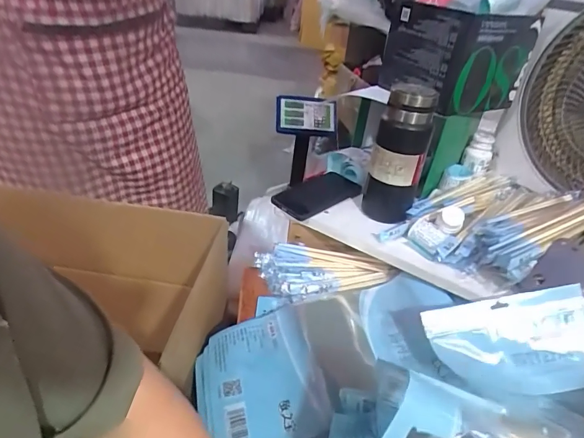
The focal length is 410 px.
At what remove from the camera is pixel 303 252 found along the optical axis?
0.689 m

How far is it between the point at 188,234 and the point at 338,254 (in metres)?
0.262

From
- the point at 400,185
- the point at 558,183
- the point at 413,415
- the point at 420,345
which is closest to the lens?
the point at 413,415

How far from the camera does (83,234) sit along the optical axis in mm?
749

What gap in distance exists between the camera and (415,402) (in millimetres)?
342

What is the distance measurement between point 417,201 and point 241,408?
0.416 m

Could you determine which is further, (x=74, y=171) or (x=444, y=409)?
(x=74, y=171)

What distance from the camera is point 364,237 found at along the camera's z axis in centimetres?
65.5

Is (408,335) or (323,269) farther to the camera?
(323,269)

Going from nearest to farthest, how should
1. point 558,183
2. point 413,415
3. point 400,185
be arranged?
1. point 413,415
2. point 400,185
3. point 558,183

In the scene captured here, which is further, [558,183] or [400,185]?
[558,183]

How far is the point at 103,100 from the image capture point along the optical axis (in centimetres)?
67.1

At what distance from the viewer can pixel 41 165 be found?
707 mm

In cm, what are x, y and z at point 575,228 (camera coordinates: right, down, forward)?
(38.1, 1.3, 54.8)

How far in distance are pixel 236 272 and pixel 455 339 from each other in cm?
68.5

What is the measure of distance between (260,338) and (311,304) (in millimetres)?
94

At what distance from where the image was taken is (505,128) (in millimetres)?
791

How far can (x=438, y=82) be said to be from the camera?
0.628m

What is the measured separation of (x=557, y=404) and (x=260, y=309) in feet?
1.326

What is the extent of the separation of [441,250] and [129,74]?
0.582 metres

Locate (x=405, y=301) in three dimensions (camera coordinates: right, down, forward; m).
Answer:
(0.167, 0.121, 0.599)

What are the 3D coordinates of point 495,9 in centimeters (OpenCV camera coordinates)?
(28.3, -29.1, 56.7)

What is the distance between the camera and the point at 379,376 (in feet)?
1.414
